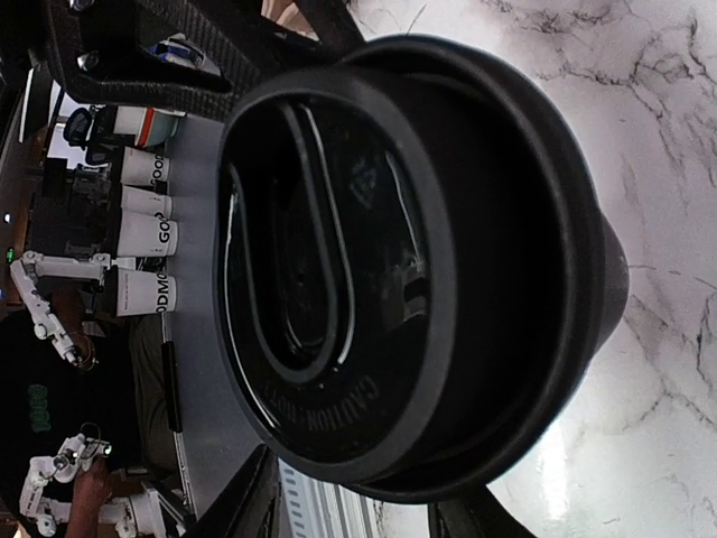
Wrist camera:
point 543,16 depth from viewpoint (centimetres)	14
nearest pick (point 72,178, point 120,146)	point 120,146
distance camera to point 150,374 (centimetres)	77
point 177,157 camera distance (centimetres)	67
point 123,249-point 29,291 closer to camera	point 123,249
point 177,157 to point 543,16 straight line (centimetres)	68
estimated 3D distance, point 123,249 to point 150,374 (centimetres)	36
